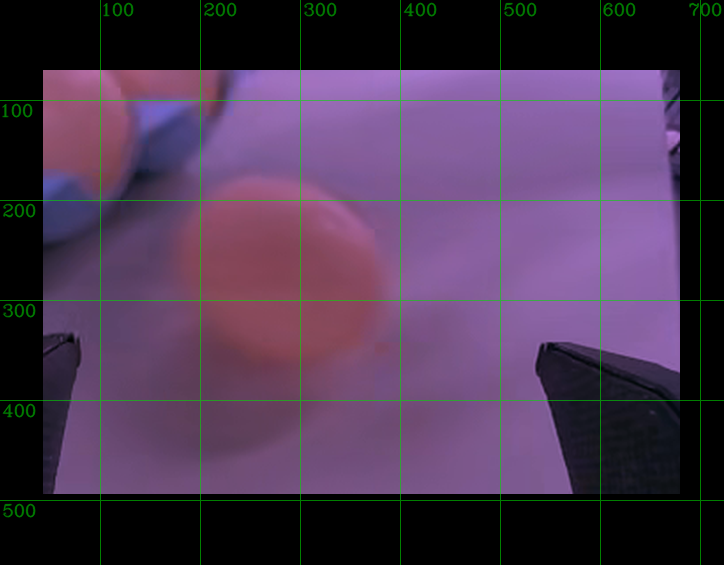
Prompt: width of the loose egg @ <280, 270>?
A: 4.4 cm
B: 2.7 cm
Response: A

